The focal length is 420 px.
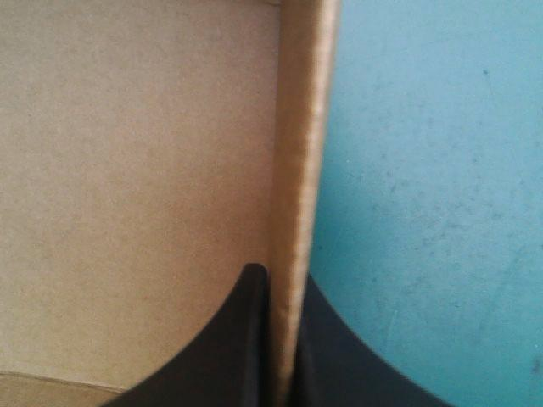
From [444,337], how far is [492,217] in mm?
65

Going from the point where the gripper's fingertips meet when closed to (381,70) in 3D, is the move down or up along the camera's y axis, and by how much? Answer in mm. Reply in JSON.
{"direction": "up", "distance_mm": 88}

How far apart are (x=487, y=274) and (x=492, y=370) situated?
0.048 meters

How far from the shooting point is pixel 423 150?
20.9 cm

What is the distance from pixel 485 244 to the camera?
20.8 cm

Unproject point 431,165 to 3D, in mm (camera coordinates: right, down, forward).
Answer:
(80, -9, 209)

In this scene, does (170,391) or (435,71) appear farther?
(435,71)

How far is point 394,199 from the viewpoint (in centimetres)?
21.2

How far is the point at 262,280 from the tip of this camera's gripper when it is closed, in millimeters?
18

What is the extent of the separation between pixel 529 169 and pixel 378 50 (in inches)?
3.66

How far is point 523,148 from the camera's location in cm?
20.4

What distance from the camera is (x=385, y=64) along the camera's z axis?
0.685ft

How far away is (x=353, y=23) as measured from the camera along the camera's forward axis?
20.9cm

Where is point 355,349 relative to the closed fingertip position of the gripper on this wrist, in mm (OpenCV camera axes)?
(14, -2, -45)

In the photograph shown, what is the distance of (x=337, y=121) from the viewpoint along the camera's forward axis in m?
0.213

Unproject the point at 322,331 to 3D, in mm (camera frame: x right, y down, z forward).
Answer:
(10, 29, 83)

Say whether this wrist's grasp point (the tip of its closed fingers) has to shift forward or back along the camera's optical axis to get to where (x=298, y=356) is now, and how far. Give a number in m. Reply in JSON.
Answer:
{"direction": "back", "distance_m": 0.043}

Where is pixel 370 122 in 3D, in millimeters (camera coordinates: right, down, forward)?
(50, -31, 211)

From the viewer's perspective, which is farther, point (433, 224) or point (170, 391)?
point (433, 224)

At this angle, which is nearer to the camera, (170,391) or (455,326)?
(170,391)

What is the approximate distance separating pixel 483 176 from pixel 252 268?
146 mm

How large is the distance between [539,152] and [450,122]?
0.044 metres

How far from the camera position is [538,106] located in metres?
0.203

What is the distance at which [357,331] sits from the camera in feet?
0.711

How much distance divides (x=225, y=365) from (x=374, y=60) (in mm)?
177
